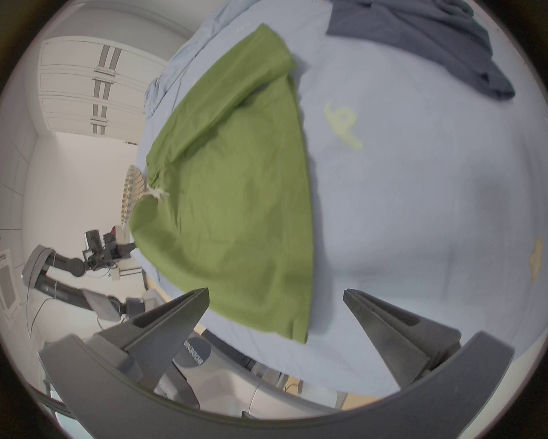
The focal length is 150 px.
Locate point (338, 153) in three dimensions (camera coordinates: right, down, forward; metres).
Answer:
(0.048, -0.049, 0.098)

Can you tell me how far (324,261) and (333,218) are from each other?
3.2 centimetres

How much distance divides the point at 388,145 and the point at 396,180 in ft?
0.082

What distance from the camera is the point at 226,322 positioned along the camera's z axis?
0.167m

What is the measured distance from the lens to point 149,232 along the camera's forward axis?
25.7cm

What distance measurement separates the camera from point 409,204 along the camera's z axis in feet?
0.237

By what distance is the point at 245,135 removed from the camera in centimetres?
15.2

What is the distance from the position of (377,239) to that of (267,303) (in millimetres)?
109

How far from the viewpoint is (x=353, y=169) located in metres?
0.093

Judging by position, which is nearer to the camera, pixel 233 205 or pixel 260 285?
pixel 260 285

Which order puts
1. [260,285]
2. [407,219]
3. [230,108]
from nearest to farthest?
1. [407,219]
2. [260,285]
3. [230,108]

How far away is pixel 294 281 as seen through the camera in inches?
4.54

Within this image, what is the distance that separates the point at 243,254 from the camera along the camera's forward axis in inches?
5.81

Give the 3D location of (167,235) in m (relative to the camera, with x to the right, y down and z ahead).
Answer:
(-0.208, 0.032, 0.250)

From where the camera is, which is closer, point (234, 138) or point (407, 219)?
point (407, 219)

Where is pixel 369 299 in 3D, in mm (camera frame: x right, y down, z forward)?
(54, 45, 67)

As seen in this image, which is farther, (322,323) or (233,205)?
(233,205)

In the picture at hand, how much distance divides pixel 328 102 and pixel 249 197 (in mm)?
114

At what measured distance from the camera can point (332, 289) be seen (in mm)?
99

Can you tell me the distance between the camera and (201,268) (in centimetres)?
18.5

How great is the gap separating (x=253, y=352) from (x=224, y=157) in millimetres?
244

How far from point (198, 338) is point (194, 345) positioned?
0.026m

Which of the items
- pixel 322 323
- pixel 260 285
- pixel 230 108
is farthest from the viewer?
pixel 230 108
